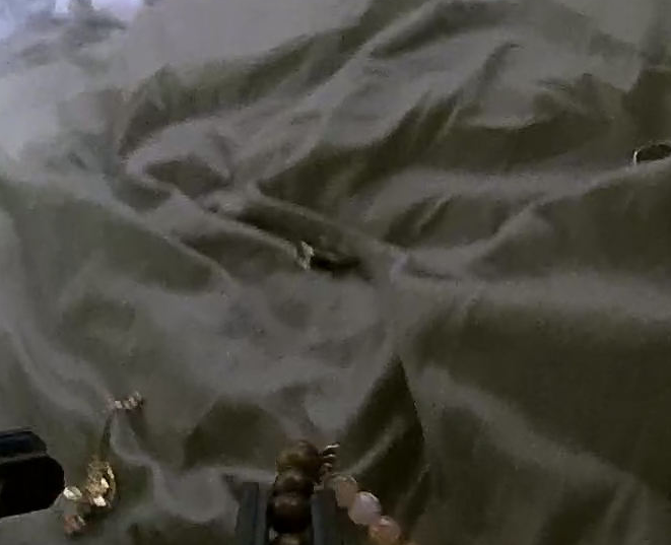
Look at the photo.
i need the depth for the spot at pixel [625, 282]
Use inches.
Around 7.0 in.
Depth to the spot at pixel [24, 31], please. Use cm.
Somewhere near 46.6 cm.
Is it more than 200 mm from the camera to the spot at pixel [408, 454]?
nope
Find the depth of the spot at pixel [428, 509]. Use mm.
Looks like 153 mm.
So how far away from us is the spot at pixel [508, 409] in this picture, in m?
It's about 0.146 m away.
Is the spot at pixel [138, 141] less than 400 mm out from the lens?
yep
